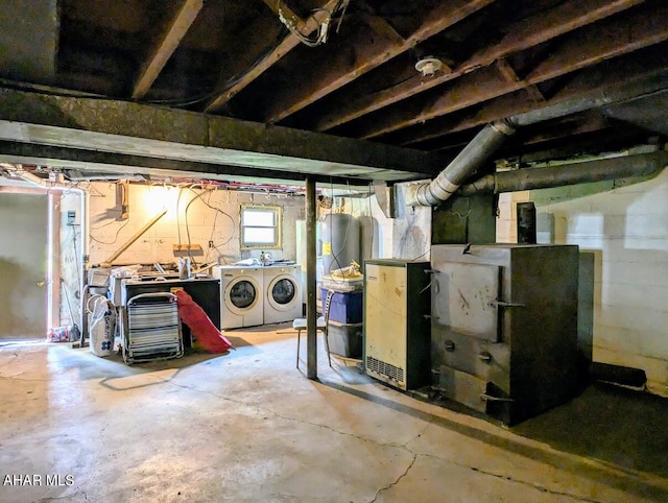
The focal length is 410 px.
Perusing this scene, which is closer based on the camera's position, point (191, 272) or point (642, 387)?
point (642, 387)

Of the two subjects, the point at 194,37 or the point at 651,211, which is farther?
the point at 651,211

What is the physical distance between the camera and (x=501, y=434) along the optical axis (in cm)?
277

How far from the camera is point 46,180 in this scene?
16.3 feet

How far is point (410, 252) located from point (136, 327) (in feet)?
9.89

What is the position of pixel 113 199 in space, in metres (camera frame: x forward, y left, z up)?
(5.53, 2.97, 0.70)

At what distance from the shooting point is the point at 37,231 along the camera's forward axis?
5.82 m

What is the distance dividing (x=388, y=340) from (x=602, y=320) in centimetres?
197

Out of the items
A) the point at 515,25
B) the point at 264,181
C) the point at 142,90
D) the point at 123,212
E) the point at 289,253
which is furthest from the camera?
the point at 289,253

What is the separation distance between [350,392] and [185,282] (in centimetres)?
263

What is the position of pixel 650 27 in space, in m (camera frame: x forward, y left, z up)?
(1.65, -1.27, 0.90)

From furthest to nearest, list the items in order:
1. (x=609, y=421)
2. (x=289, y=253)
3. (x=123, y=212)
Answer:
(x=289, y=253) > (x=123, y=212) > (x=609, y=421)

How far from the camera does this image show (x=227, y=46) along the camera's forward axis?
2.04m

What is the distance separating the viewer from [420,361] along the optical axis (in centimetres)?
358

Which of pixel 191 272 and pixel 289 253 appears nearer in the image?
pixel 191 272

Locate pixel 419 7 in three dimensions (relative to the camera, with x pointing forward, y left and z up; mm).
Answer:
(1637, -339, 971)

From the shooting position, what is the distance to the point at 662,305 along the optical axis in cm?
337

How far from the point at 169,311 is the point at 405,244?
8.85 ft

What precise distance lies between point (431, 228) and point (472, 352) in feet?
3.96

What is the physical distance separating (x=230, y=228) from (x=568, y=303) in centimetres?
482

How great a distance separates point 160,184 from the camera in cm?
578

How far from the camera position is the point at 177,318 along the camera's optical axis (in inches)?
182

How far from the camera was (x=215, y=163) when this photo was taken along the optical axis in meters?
3.45
